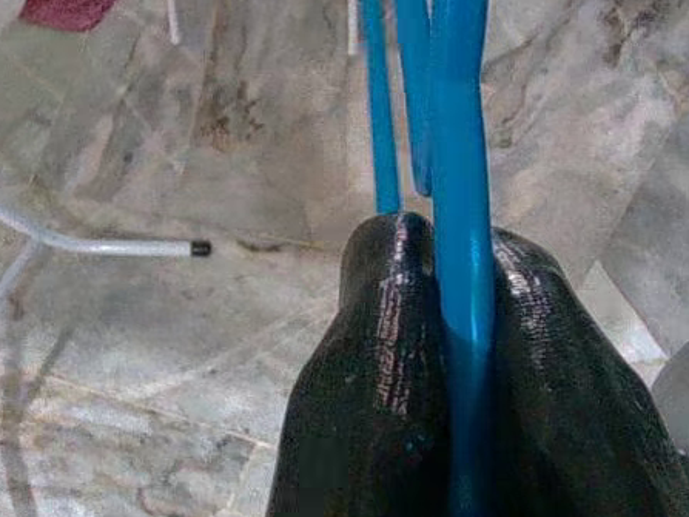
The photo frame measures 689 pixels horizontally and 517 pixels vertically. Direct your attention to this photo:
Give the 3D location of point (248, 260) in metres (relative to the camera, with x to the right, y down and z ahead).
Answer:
(-0.150, 0.001, 1.035)

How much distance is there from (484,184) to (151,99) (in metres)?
1.305

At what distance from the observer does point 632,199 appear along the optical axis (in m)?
0.957

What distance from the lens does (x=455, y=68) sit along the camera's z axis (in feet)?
0.236

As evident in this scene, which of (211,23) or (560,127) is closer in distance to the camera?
(560,127)

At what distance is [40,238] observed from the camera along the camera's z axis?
956 mm

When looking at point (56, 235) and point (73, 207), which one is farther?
point (73, 207)

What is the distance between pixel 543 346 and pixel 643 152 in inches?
41.94

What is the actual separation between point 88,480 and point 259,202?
1.570ft

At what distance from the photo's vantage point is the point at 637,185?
3.176 feet

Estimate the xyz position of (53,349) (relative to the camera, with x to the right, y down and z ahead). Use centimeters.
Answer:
(-44.4, 13.7, 102.4)

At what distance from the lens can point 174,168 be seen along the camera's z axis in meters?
1.167

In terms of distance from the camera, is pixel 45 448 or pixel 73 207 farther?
pixel 73 207

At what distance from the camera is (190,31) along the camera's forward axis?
53.93 inches

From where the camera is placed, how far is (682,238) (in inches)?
35.80

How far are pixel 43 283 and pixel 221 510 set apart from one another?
1.639ft

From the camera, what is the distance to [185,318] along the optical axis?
100.3 centimetres

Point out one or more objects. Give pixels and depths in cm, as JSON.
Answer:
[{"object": "blue bar", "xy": [458, 77], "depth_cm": 7.2}]
